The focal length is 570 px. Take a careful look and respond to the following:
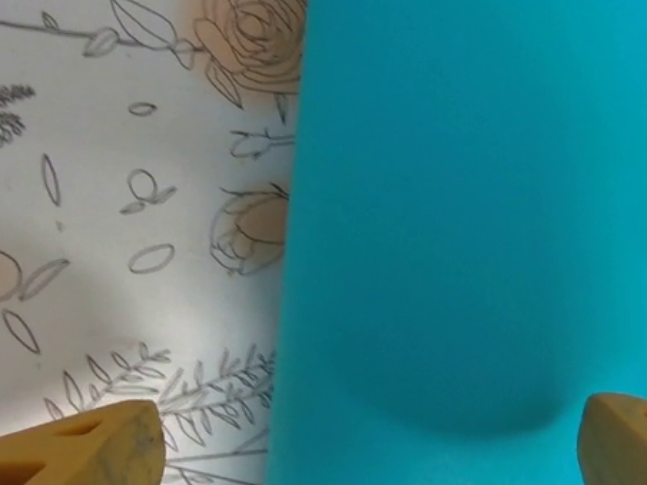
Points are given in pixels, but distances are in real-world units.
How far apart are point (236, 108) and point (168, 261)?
3.2 centimetres

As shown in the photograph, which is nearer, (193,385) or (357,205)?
(357,205)

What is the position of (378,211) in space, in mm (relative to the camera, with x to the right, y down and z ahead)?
(9, -5, 89)

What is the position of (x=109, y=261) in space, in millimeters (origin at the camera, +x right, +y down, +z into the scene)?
(-38, 3, 104)

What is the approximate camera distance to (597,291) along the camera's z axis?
3.82 inches

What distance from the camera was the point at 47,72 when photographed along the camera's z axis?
9.2 centimetres

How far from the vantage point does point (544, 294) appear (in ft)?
0.31

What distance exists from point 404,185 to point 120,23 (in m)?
0.06

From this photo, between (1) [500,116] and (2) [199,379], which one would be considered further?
(2) [199,379]

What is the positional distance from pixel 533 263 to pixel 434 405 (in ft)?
0.10

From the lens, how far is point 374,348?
94 mm

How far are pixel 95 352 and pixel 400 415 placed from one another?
57mm

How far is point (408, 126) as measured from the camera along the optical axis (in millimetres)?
87

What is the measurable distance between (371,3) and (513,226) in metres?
0.04

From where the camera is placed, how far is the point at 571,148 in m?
0.09

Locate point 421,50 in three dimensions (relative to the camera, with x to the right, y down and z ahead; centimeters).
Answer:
(1.5, -2.9, 8.4)

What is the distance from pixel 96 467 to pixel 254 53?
0.238 ft

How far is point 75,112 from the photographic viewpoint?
3.76 inches

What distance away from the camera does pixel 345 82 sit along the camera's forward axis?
0.283 ft

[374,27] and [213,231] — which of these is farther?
[213,231]

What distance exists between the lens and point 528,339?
0.10 meters
